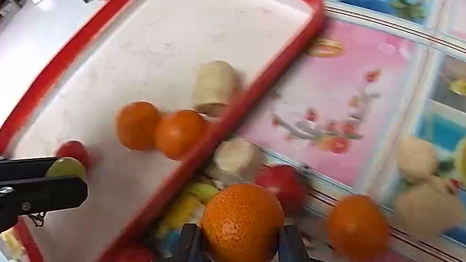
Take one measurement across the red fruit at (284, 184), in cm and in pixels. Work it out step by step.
Real size: about 3.0 cm
Opposite edges: (268, 167), (304, 205)
Size in the image = sqrt((304 - 268)^2 + (205 - 167)^2) = 52 px
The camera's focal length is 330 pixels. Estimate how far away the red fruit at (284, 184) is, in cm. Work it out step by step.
Distance from the camera = focal length * real size / size in the image = 330 * 3.0 / 52 = 19.0 cm
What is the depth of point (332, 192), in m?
0.192
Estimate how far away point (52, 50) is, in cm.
193.0
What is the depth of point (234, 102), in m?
0.208
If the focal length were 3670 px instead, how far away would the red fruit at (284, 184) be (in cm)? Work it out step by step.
Distance from the camera = focal length * real size / size in the image = 3670 * 3.0 / 52 = 211.7 cm
